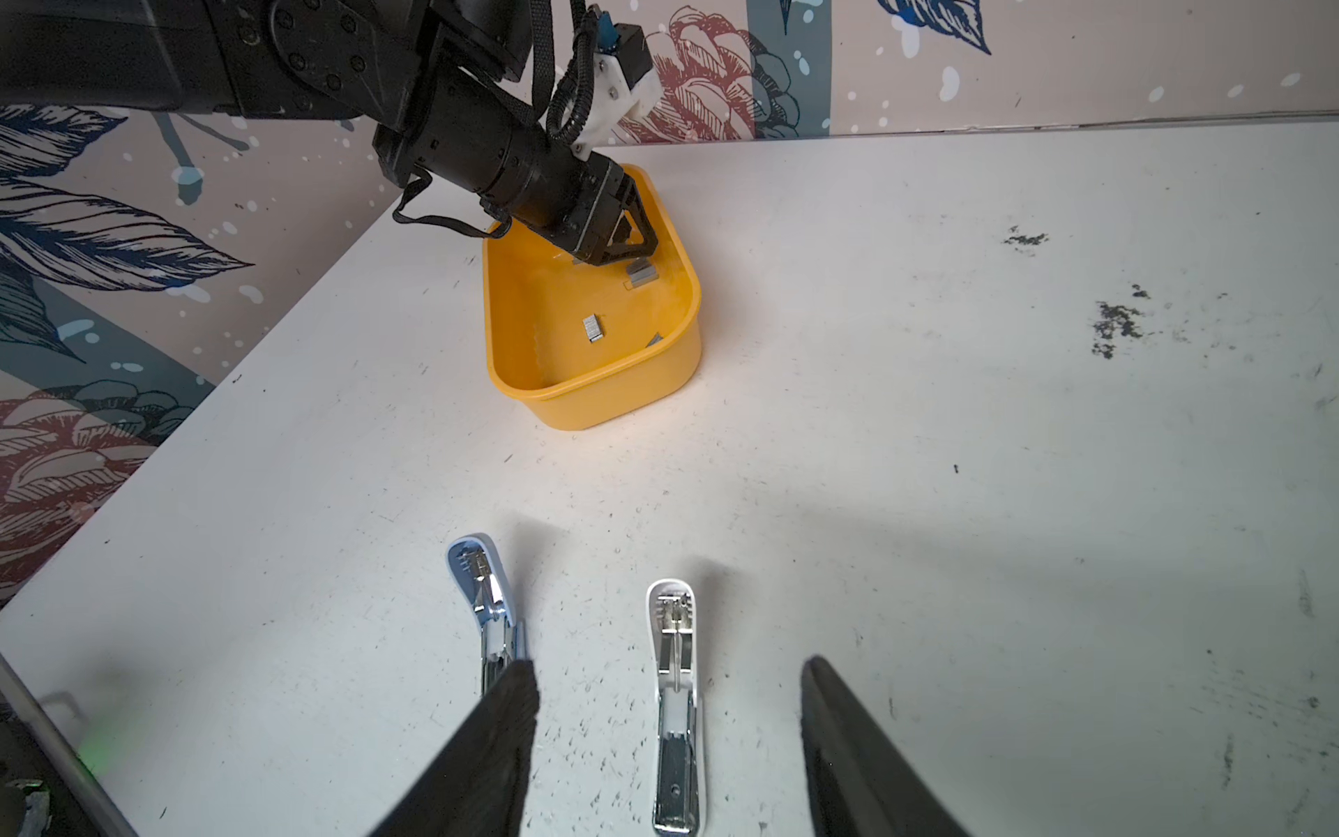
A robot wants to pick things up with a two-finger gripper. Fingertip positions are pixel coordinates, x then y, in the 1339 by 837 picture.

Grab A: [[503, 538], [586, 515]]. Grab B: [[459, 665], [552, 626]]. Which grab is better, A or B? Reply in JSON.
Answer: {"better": "B", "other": "finger_hits_object"}

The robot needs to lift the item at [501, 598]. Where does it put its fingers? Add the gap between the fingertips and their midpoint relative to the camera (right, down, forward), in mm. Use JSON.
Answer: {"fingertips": [[446, 589], [531, 564]], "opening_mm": 57, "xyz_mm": [-112, 97, 293]}

